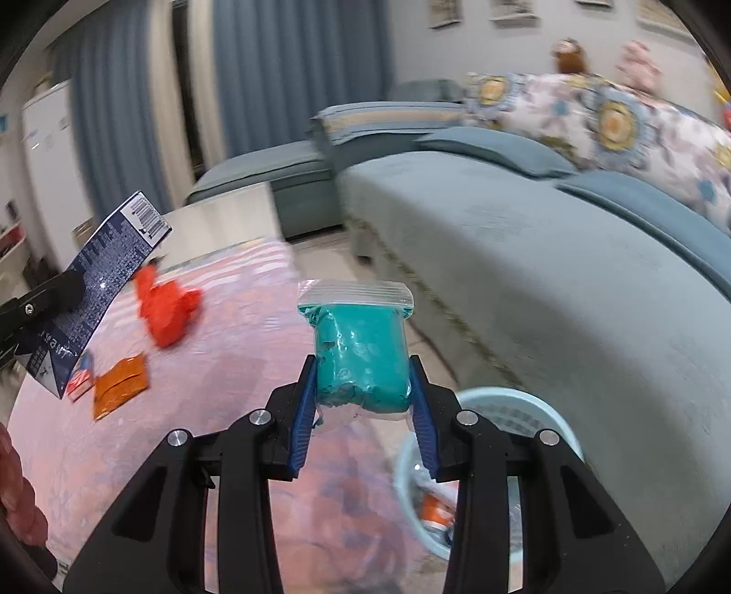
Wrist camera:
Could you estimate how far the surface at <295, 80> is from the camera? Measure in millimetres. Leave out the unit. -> 1694
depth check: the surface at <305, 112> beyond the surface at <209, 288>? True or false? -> true
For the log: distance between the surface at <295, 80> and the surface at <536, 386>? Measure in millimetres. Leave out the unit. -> 2422
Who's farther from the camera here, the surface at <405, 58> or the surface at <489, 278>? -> surface at <405, 58>
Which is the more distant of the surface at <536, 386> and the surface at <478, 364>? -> surface at <478, 364>
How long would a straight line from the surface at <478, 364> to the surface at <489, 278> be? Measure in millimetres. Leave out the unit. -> 203
